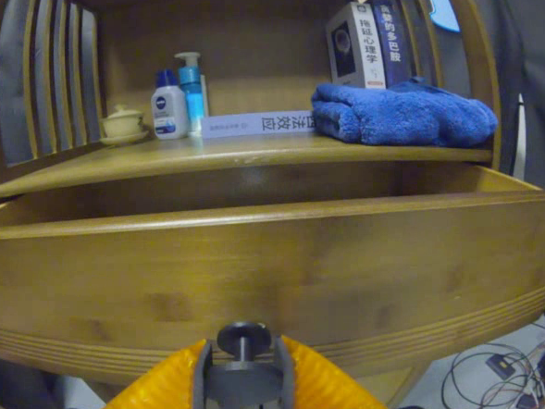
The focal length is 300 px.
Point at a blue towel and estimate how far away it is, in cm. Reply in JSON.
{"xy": [410, 114], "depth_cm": 21.4}
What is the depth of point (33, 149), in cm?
31.6
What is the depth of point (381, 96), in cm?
22.2
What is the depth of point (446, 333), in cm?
14.7
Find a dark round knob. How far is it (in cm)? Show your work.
Pixel: (245, 338)
Edge pixels: (216, 341), (271, 341)
Span in pixels = 271 - 216 = 55 px
True span ≈ 2.6 cm
Distance from the camera = focal length · true span / span in pixels = 300 · 2.6 / 55 = 14.2 cm
